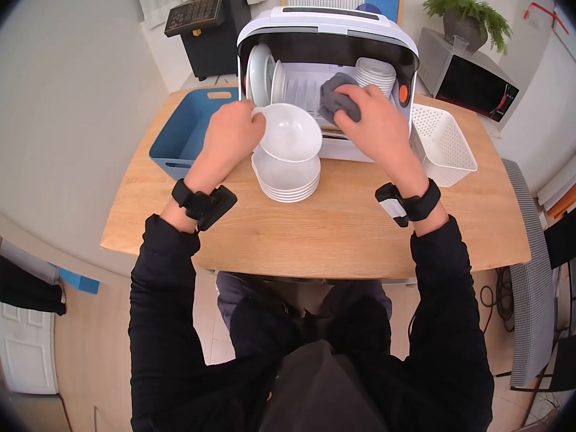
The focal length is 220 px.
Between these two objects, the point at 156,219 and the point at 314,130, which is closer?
the point at 156,219

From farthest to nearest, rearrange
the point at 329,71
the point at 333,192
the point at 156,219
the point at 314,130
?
the point at 329,71
the point at 333,192
the point at 314,130
the point at 156,219

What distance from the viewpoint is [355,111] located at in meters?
0.264

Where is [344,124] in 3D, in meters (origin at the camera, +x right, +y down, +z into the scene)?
(0.075, -0.121, 0.271)

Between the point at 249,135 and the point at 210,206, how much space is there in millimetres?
106

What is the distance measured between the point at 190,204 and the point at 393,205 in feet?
0.878

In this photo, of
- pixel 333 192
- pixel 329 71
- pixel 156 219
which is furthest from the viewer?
pixel 329 71

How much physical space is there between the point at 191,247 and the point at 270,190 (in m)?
0.176

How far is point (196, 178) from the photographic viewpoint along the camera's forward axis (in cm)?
24.7

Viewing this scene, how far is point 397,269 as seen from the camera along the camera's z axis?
37.2 cm

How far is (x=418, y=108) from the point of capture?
1.430 ft

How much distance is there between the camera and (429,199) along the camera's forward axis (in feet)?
0.777

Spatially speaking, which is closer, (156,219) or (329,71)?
(156,219)

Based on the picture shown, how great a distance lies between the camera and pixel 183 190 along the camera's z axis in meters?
0.241

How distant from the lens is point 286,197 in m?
0.399

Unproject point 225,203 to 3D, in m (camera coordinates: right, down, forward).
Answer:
(-0.088, -0.017, 0.307)

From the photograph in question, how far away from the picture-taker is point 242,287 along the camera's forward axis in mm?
670

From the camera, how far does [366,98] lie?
24.1 centimetres

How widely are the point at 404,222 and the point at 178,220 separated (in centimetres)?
32.0

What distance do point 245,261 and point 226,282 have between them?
1.162 feet

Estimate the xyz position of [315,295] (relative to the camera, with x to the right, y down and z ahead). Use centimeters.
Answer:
(13.8, 40.0, 105.5)

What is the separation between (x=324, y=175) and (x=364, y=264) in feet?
0.671
